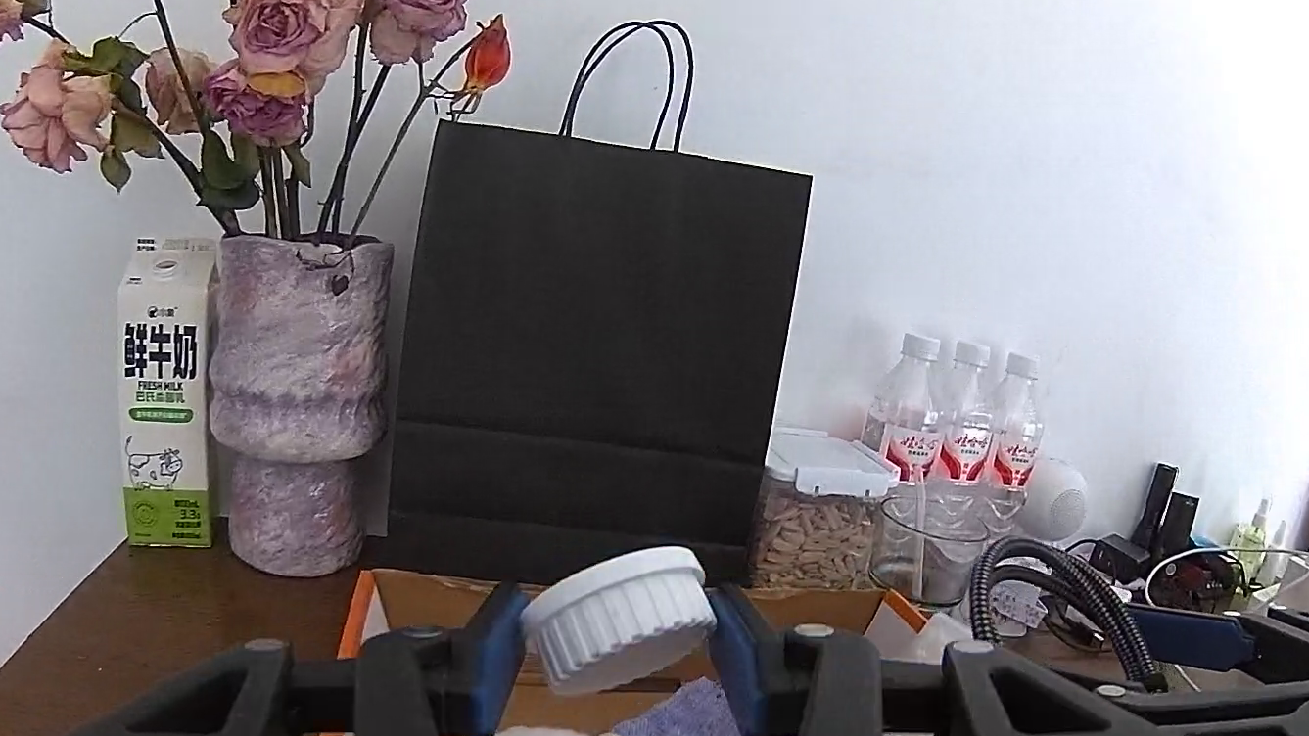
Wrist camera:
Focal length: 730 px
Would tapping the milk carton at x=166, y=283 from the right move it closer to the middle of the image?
no
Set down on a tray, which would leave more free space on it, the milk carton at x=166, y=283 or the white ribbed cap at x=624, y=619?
the white ribbed cap
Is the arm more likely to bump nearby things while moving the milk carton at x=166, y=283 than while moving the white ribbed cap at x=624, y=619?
yes
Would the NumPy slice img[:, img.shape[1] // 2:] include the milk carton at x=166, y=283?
no
